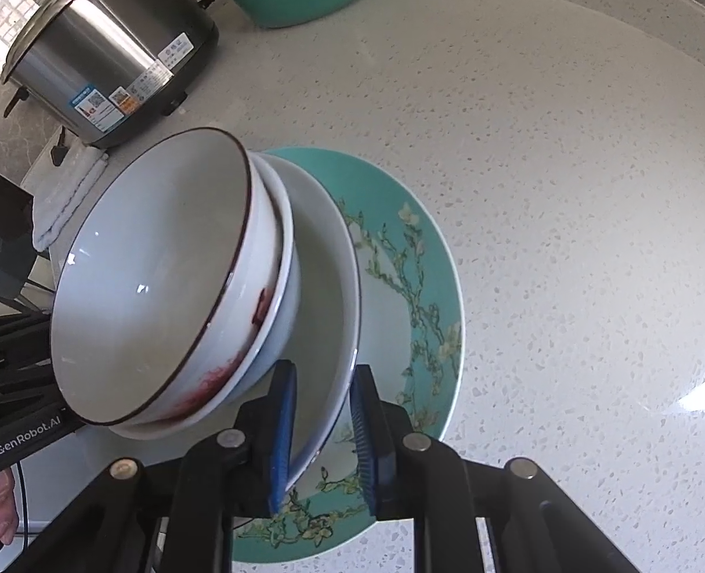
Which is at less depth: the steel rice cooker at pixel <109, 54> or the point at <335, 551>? point at <335, 551>
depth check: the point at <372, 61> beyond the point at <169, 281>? Yes
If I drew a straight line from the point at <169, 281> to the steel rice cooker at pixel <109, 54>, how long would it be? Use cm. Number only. 28.1
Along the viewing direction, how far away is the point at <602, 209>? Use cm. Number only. 15.9
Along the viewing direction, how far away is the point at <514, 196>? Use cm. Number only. 18.0
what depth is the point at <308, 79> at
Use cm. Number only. 27.3
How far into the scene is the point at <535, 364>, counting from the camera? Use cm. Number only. 14.9
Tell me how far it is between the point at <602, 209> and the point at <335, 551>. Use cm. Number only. 22.9
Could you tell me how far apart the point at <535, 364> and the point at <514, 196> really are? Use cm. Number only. 9.2
